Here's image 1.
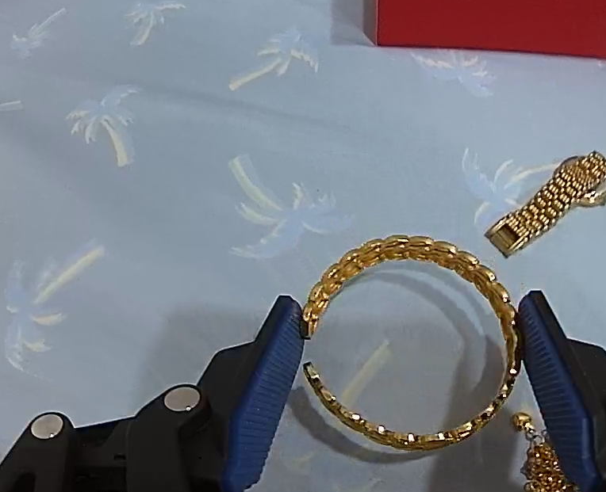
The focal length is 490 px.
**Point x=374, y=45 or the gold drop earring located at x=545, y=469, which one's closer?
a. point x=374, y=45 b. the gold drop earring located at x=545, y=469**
b

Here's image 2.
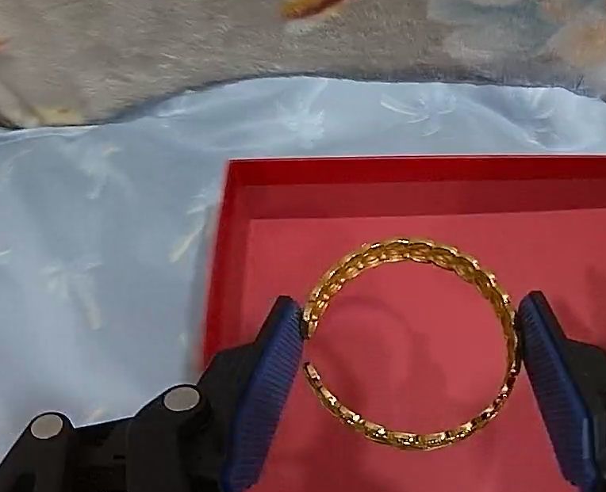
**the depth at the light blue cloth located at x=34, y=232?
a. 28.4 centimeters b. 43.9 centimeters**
a

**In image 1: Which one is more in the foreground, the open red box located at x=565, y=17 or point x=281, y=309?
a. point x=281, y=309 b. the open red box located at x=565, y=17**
a

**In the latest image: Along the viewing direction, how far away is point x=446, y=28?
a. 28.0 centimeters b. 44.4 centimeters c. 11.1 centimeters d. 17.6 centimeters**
a

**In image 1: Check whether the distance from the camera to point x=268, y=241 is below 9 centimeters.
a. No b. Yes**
a

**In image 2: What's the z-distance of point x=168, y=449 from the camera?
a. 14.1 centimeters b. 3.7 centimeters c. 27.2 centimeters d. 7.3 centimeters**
d

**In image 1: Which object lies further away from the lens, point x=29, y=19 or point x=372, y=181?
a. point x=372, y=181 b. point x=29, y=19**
b

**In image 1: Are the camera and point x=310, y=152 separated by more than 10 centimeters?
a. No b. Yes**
b

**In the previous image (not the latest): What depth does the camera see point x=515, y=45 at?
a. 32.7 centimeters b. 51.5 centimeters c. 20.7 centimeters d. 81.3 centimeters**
c

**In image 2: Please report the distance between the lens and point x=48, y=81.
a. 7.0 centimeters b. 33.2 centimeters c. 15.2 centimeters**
b

